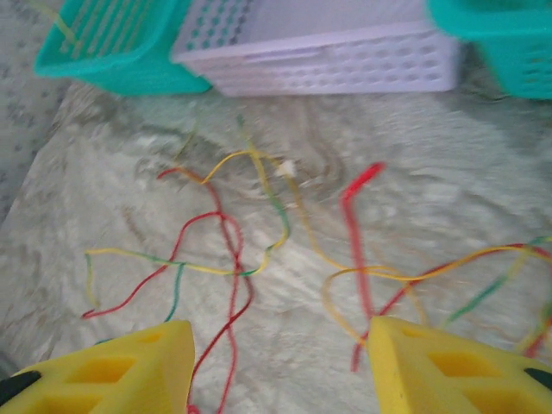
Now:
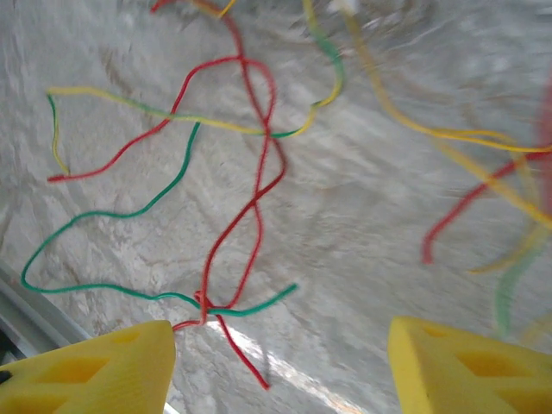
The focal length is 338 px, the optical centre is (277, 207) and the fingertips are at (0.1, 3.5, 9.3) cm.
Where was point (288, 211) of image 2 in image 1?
[258, 332]
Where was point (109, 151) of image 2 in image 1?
[129, 287]
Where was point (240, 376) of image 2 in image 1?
out of view
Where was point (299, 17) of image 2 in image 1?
[257, 180]
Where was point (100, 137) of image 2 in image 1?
[122, 276]
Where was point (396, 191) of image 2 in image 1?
[331, 312]
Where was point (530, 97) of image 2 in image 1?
[411, 235]
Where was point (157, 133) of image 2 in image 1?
[163, 271]
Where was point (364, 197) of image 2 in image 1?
[310, 317]
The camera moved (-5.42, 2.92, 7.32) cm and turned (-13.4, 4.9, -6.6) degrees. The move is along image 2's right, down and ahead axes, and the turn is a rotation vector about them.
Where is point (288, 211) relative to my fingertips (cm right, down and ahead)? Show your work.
Same point in image 1: (258, 332)
Lens distortion: small
Without the rotation = (258, 332) rotated by (13.4, -4.9, 6.6) degrees = (221, 244)
Disparity in x = 221 - 288 = -67 px
Pixels from centre = 221 - 277 = -56 px
Depth = (focal length · move right - pixels from centre · move ahead) / disparity = (338 · (-5.42) - (-56) · 7.32) / (-67) = (-1831.96 - (-409.92)) / (-67) = -1422.04 / (-67) = 21.2 cm
Right of the camera = (x - centre x) · depth / focal length = (288 - 277) · 21.2 / 338 = 0.7 cm
Down from the camera = (y - centre y) · depth / focal length = (211 - 207) · 21.2 / 338 = 0.3 cm
Offset = (right, down, depth) - fingertips = (0.7, 0.3, 21.2) - (0.1, 3.5, 9.3) = (0.6, -3.2, 11.9) cm
Between the fingers? no
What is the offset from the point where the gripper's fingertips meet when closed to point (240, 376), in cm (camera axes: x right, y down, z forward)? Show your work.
Same point in image 1: out of view, so can't triangulate
Depth ≈ 20.4 cm
Right of the camera = (x - centre x) · depth / focal length = (240 - 277) · 20.4 / 338 = -2.2 cm
Down from the camera = (y - centre y) · depth / focal length = (376 - 207) · 20.4 / 338 = 10.2 cm
Offset = (right, down, depth) - fingertips = (-2.2, 10.2, 20.4) - (0.1, 3.5, 9.3) = (-2.3, 6.7, 11.1) cm
Between the fingers? no
